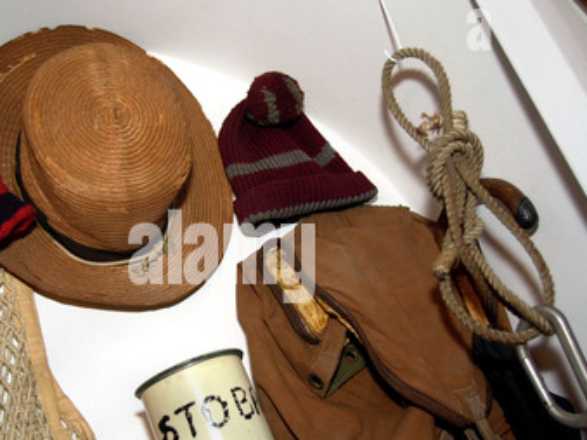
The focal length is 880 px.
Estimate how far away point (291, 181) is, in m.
1.052
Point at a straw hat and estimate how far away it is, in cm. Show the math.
Pixel: (99, 168)
Edge pixels: (12, 40), (186, 293)
Apparent size = √((186 − 12)² + (293 − 40)²) = 307 px
True size ≈ 32.6 cm
Distance from the camera = focal length × true size ÷ apparent size = 880 × 32.6 ÷ 307 = 93.4 cm
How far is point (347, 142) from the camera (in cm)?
118.6
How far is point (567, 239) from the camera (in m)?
0.911
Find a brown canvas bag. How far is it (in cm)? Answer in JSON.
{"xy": [376, 376], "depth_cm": 98.8}
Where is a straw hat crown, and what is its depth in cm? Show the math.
Pixel: (103, 144)
Edge pixels: (92, 45), (115, 250)
Apparent size = √((115 − 92)² + (250 − 45)²) = 206 px
True size ≈ 20.8 cm
Distance from the camera = focal length × true size ÷ apparent size = 880 × 20.8 ÷ 206 = 88.9 cm
